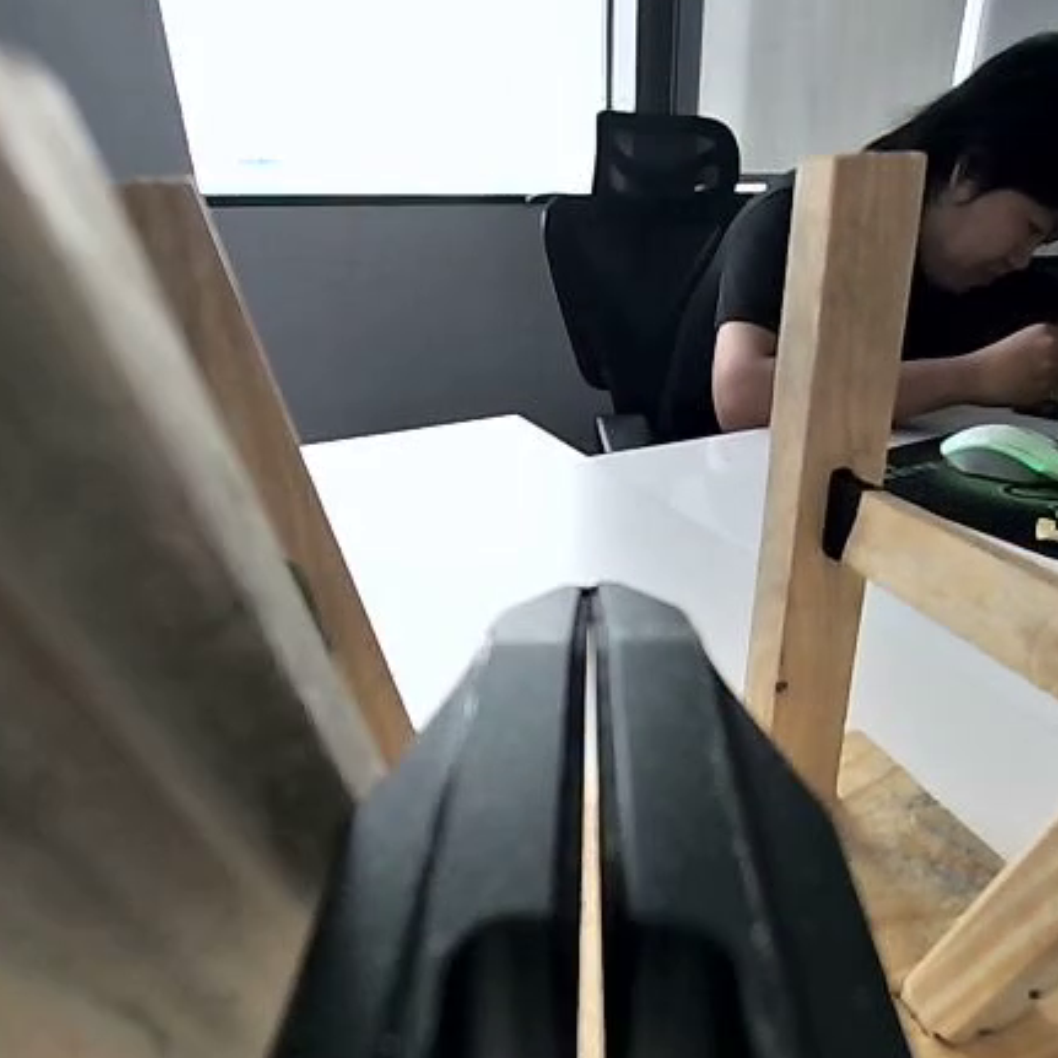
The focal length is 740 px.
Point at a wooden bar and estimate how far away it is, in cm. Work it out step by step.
Position in the image: (1039, 622)
Edge pixels: (980, 648), (1025, 558)
Span in pixels = √((1025 - 980)² + (648 - 558)²) = 101 px
True span ≈ 2.3 cm
Depth = focal length · true span / span in pixels = 740 · 2.3 / 101 = 16.9 cm
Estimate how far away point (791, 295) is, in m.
0.209
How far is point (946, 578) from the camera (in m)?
0.185
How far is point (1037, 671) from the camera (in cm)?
16.6
